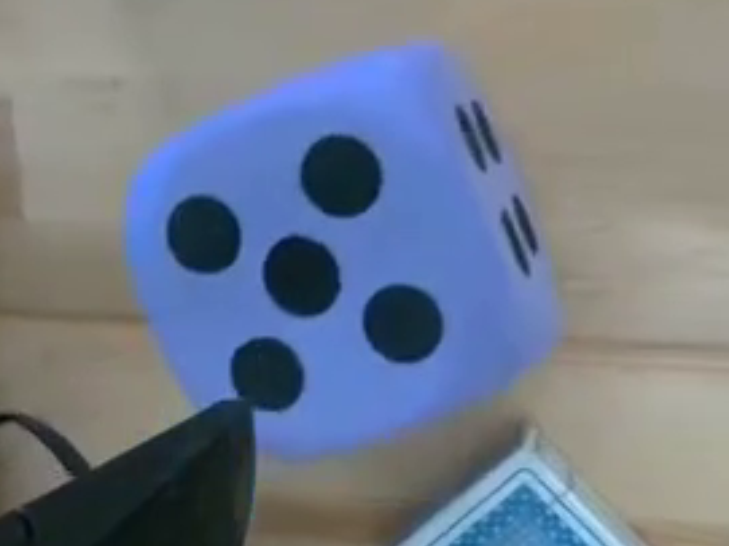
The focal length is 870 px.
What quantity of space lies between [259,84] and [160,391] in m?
0.105

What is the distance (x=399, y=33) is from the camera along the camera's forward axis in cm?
24.8

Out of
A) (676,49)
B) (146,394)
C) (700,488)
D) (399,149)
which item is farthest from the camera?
(146,394)

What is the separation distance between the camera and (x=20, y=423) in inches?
12.03

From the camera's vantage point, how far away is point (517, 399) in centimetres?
26.0

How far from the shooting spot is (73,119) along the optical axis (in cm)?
27.9

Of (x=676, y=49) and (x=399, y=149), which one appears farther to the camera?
(x=676, y=49)

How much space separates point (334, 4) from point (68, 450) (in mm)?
172

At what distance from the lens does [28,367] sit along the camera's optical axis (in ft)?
0.991

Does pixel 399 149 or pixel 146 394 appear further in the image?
pixel 146 394

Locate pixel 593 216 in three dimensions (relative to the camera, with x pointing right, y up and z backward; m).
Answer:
(0.065, 0.016, -0.243)

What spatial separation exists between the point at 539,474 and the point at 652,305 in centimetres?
5.8

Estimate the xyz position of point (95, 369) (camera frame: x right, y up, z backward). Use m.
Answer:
(-0.087, -0.032, -0.296)

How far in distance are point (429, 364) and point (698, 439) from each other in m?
0.112

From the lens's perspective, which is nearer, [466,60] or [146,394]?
[466,60]

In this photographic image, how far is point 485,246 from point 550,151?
0.078 m

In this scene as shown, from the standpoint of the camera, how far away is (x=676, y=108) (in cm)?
23.2

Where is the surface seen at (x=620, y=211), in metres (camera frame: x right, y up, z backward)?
(0.073, 0.018, -0.241)

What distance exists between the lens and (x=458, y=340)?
0.179 m

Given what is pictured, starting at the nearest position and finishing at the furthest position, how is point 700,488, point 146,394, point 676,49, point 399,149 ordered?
point 399,149, point 676,49, point 700,488, point 146,394

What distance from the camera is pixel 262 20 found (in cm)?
25.7

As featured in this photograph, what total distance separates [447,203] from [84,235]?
0.154 metres

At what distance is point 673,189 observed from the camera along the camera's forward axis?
23.6 centimetres
